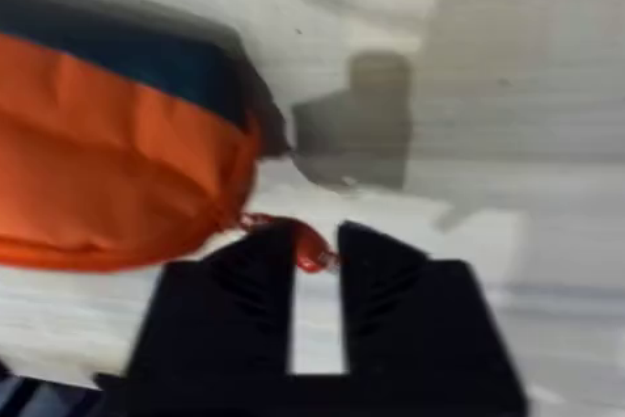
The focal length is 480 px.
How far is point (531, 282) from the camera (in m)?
0.250
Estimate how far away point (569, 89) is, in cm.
17.6
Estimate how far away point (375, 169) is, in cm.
22.2
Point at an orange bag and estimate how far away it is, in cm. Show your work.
Location: (74, 152)
Endpoints: (54, 267), (77, 36)
Size in the image = sqrt((77 - 54)^2 + (267 - 36)^2) = 232 px
Real size: about 8.4 cm
Depth = focal length * real size / size in the image = 480 * 8.4 / 232 = 17.4 cm
